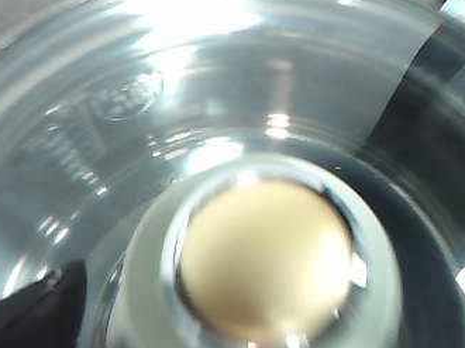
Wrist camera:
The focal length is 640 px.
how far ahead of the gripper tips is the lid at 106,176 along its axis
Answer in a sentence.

Only counting the approach direction, the lid at 106,176 is forward of the fingertip plane by 11.4 cm.

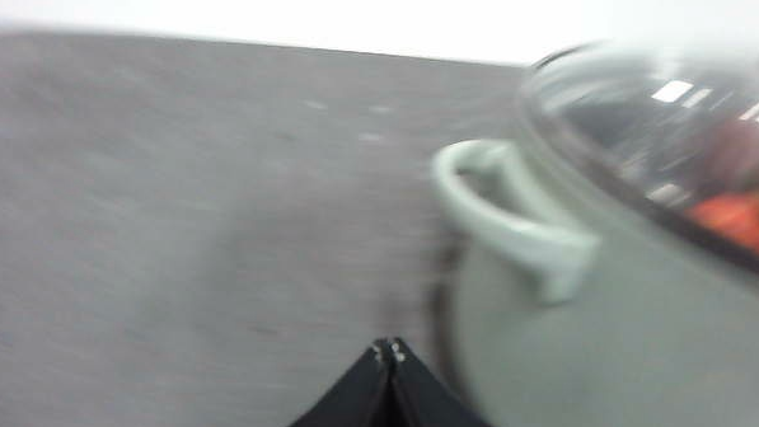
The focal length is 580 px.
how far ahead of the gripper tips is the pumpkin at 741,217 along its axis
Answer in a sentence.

Only counting the approach direction, the pumpkin at 741,217 is forward of the fingertip plane by 12.6 cm.

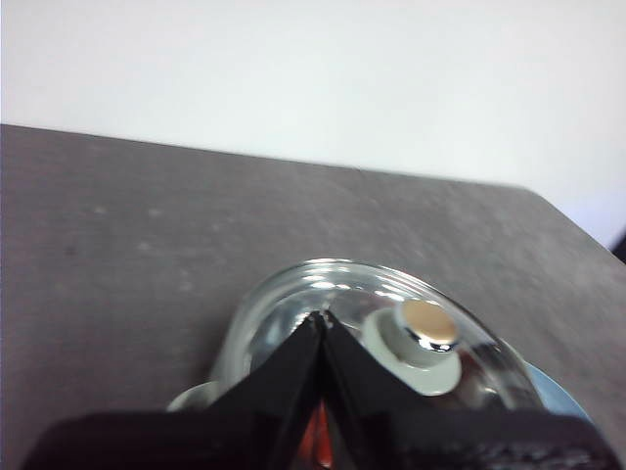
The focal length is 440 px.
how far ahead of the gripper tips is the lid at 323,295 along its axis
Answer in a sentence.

Only counting the approach direction, the lid at 323,295 is forward of the fingertip plane by 21.9 cm.

